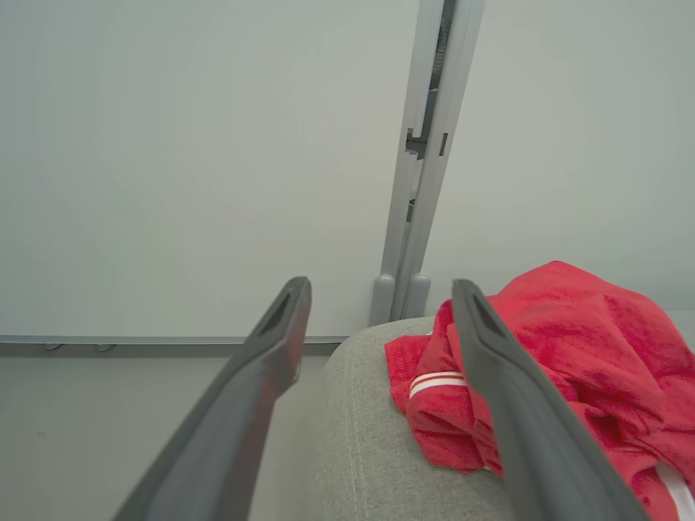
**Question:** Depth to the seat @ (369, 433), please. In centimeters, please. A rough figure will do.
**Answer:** 28 cm

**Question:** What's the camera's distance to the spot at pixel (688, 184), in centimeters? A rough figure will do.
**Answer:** 62 cm

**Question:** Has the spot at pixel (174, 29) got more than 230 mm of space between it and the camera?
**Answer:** yes

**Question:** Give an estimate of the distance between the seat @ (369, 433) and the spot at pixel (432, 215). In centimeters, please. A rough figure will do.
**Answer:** 42 cm

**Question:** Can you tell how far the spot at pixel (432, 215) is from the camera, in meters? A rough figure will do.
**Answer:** 0.61 m

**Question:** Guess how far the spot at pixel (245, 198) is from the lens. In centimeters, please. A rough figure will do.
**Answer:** 59 cm

